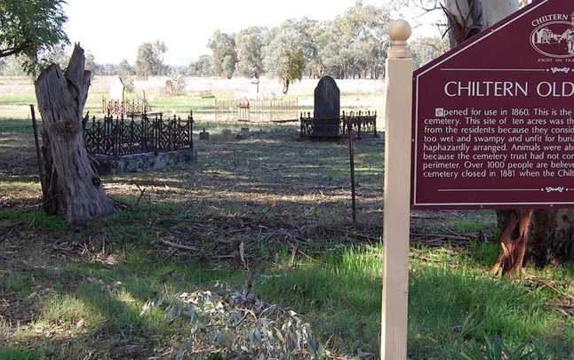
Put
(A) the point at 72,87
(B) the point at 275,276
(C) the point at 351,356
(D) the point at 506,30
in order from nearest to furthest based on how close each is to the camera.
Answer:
(D) the point at 506,30, (C) the point at 351,356, (B) the point at 275,276, (A) the point at 72,87

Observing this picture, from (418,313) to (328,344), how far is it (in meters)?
0.96

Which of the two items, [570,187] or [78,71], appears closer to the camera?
[570,187]

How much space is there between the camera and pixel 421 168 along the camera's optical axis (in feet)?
11.9

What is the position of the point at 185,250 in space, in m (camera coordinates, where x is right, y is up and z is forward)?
(-1.05, -0.73, 7.51)

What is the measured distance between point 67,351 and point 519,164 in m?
3.01

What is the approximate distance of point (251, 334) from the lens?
4197mm

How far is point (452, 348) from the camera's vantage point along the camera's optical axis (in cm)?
473

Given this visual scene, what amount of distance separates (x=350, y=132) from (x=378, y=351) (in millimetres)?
4977

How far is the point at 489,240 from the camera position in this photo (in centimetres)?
751

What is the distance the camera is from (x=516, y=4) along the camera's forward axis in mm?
6180

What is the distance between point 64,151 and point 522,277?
5.85 metres

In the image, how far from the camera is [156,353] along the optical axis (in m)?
4.74

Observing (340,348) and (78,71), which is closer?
(340,348)

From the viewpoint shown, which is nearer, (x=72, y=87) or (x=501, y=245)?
(x=501, y=245)

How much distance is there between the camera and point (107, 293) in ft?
18.8

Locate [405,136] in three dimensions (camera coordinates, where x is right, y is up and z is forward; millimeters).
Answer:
(586, 215, 3539)

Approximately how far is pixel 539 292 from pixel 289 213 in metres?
4.38

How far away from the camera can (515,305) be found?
5525 mm

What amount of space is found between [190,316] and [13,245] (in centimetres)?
394

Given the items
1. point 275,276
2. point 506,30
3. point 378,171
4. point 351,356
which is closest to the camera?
point 506,30

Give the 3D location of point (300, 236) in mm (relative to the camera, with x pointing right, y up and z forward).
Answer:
(152, -621, 7887)

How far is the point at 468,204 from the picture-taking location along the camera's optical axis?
368 cm
